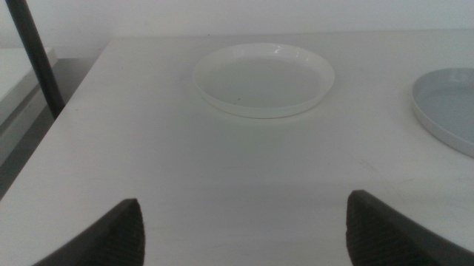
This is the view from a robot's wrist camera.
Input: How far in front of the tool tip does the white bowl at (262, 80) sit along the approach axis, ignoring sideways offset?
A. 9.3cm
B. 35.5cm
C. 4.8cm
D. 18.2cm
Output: B
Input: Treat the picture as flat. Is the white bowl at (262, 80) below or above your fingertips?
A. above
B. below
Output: A
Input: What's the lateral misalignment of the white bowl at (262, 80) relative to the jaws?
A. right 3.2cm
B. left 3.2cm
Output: A
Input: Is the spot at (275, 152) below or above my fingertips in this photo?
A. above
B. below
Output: A
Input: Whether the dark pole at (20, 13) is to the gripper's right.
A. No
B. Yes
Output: A
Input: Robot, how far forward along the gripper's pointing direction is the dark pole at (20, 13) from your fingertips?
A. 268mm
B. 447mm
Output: A
